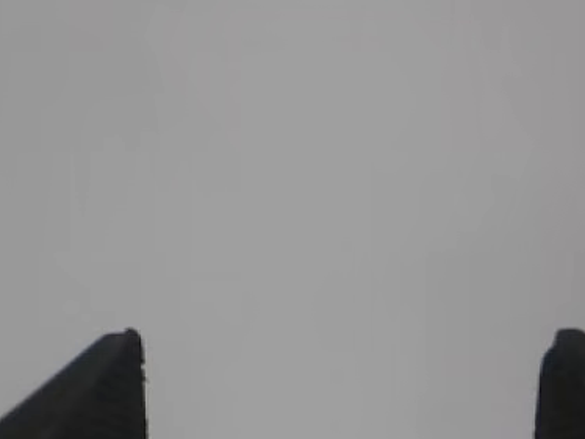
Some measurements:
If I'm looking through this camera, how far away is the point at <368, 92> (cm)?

58.7

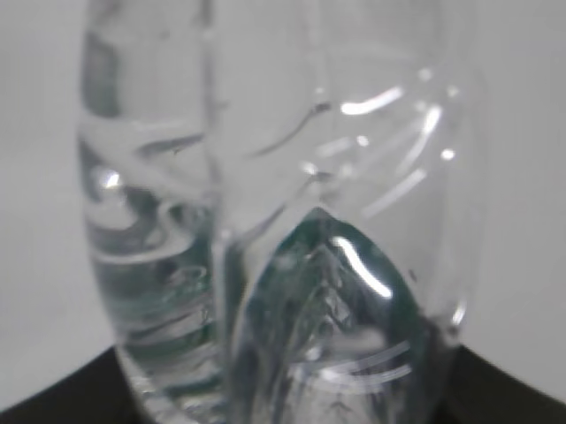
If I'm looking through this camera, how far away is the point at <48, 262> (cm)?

27.7

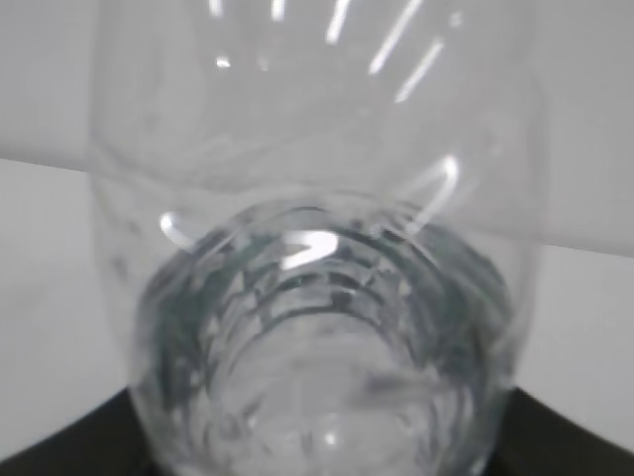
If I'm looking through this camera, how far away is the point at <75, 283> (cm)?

40.8

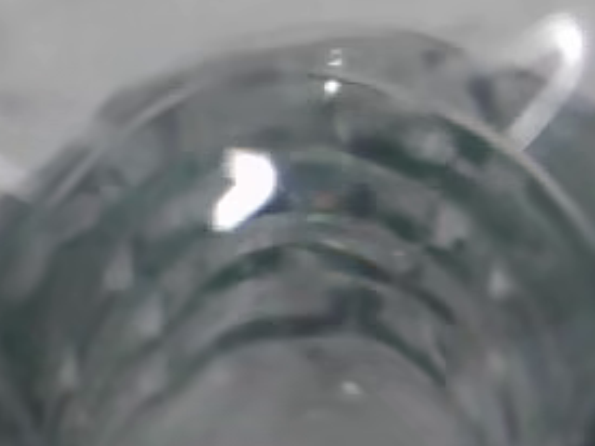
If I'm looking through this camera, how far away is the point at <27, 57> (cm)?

28.2

